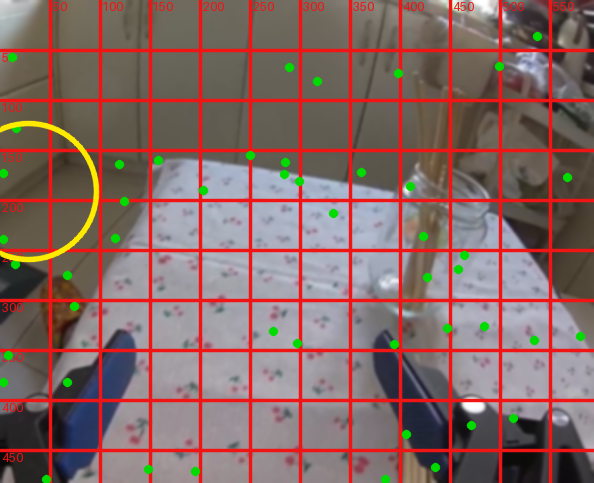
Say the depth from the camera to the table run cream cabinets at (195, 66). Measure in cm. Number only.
92.7

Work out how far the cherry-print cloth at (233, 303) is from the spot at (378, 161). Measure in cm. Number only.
90.8

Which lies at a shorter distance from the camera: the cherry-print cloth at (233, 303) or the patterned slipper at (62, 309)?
cherry-print cloth

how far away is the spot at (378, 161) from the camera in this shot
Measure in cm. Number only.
105.4

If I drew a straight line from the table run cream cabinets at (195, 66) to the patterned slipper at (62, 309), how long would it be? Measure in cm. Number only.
80.1

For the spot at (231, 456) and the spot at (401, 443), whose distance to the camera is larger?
spot at (401, 443)

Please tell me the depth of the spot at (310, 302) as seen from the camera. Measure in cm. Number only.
27.8

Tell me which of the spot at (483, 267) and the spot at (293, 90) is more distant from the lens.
spot at (293, 90)

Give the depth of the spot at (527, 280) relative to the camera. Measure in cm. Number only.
36.5

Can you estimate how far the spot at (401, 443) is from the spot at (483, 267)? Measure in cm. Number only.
26.0

